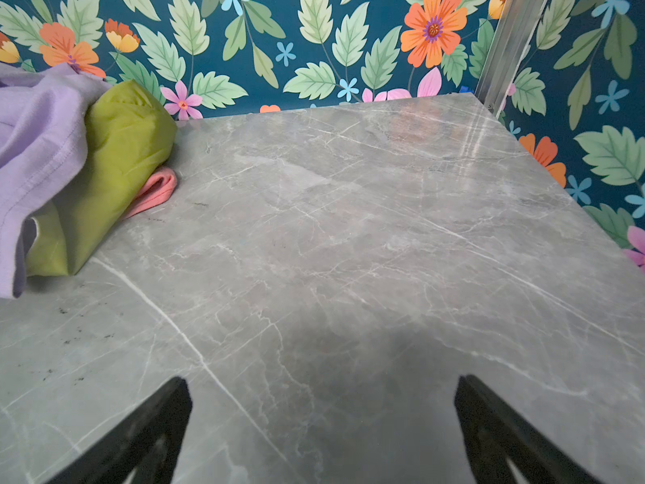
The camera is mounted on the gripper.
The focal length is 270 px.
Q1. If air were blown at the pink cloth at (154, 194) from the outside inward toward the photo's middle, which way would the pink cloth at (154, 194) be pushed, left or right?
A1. right

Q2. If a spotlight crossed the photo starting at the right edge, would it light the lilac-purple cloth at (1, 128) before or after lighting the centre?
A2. after

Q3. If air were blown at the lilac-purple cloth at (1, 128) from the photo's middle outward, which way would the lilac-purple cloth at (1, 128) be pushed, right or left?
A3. left

